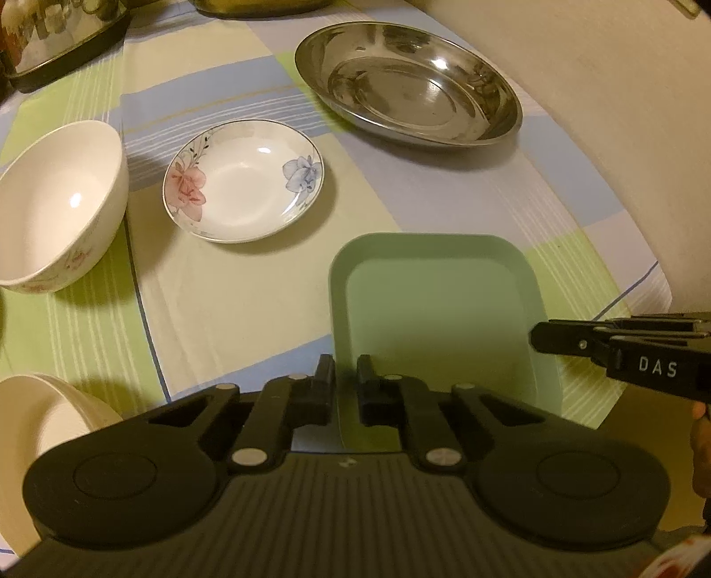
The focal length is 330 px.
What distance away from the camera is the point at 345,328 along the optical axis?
0.179 meters

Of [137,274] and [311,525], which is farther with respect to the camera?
[137,274]

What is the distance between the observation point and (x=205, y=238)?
0.583 ft

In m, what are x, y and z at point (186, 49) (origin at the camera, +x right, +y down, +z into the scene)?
(-0.187, -0.272, 0.280)

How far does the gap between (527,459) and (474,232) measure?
0.627 ft

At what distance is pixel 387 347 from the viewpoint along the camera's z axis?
0.177 metres

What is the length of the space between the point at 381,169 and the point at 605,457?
224 mm

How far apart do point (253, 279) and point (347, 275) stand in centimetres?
5.5

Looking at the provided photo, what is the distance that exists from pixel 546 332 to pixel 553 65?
35.0 cm

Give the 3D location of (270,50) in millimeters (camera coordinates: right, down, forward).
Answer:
(-84, -255, 289)

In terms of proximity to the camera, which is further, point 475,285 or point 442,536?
point 475,285

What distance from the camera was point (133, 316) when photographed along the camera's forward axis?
0.167 m

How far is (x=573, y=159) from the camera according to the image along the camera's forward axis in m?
0.292

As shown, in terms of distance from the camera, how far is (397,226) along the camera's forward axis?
0.214 metres

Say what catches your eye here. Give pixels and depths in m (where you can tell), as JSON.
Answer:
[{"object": "steel dish", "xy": [409, 84], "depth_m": 0.284}, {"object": "white bowl", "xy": [58, 208]}, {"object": "small flowered saucer", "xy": [244, 182], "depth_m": 0.212}, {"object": "checked cloth", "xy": [249, 303], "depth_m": 0.181}, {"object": "green tray", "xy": [438, 306], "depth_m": 0.190}]

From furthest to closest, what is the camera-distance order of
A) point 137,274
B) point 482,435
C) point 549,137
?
point 549,137, point 137,274, point 482,435

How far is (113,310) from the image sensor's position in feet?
0.545

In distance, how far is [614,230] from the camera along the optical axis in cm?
26.0
